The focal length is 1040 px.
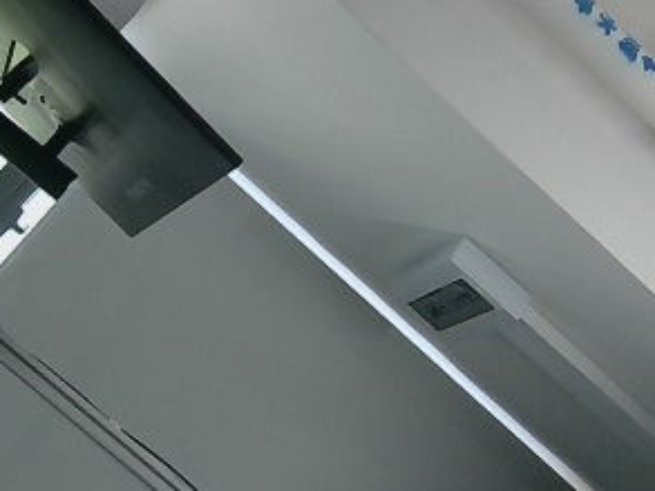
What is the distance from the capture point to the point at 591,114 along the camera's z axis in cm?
259.5

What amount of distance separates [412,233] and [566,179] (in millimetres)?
467

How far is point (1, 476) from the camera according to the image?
95.10 inches

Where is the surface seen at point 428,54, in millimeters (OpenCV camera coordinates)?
(228, -439, 2422)

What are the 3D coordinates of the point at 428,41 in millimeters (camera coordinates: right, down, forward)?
(228, -471, 2431)

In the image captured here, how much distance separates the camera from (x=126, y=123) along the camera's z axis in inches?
42.40

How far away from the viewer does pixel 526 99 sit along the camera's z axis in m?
2.52

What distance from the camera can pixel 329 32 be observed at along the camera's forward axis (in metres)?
2.43

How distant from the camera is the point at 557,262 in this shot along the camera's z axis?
2.62 metres

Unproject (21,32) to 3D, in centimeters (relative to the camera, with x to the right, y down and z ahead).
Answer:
(-32.7, -22.9, 107.9)

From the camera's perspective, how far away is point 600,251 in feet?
8.31

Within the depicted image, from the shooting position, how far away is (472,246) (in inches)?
106.97

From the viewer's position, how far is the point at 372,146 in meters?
2.65
